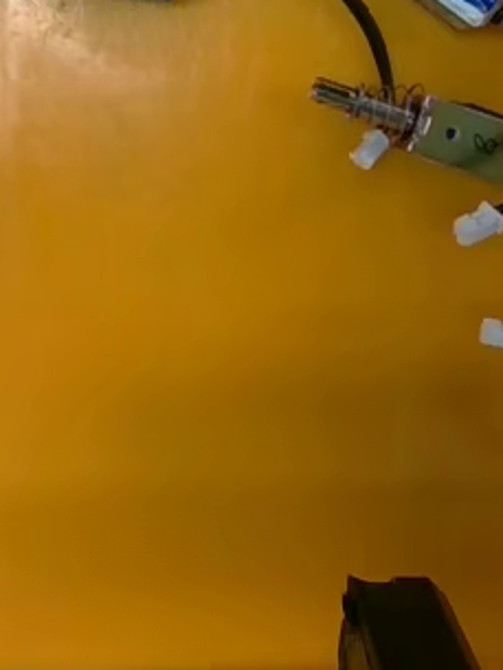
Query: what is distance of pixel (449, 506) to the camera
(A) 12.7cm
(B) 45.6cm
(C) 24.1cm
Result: (C)
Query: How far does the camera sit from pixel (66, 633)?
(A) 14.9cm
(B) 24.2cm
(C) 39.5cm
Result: (B)
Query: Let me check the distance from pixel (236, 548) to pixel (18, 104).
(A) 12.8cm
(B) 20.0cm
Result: (A)
